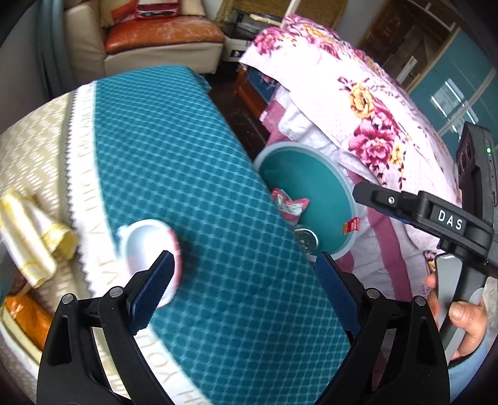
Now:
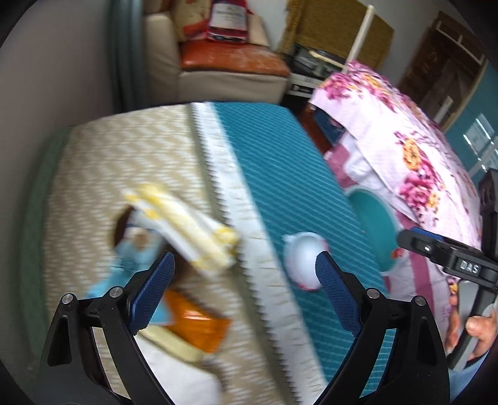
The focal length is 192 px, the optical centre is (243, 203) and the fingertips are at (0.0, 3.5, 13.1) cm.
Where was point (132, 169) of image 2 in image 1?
[14, 175]
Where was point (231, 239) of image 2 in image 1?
[54, 238]
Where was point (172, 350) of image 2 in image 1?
out of view
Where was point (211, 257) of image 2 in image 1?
[38, 262]
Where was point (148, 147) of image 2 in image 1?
[28, 148]
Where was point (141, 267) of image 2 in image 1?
out of view
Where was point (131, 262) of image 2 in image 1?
out of view
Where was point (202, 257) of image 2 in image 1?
[27, 263]
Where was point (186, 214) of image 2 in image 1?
[25, 216]
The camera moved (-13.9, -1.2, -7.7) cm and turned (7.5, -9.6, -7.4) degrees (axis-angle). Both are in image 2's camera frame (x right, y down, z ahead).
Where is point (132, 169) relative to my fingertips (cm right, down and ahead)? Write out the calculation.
Same point in image 1: (14, 175)
Lens distortion: too large to triangulate
Estimated depth: about 25.5 cm
Right of the camera: about -17.0 cm
Down from the camera: about -5.2 cm
From the fingertips = (right, down, depth) - fingertips = (-17.0, -5.2, 25.5) - (0.0, 3.5, 13.1) = (-17.0, -8.7, 12.4) cm
Between the fingers? no
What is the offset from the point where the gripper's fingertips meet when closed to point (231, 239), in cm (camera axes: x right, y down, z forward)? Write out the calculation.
Same point in image 1: (54, 238)
Lens distortion: too large to triangulate
Estimated depth: about 20.9 cm
Right of the camera = (x - centre x) * depth / focal length = (231 - 243) * 20.9 / 192 = -1.3 cm
Down from the camera = (y - centre y) * depth / focal length = (239 - 203) * 20.9 / 192 = 3.9 cm
From the fingertips = (right, down, depth) - fingertips = (-1.3, 3.9, 20.9) - (0.0, 3.5, 13.1) = (-1.3, 0.4, 7.8) cm
Between the fingers? no
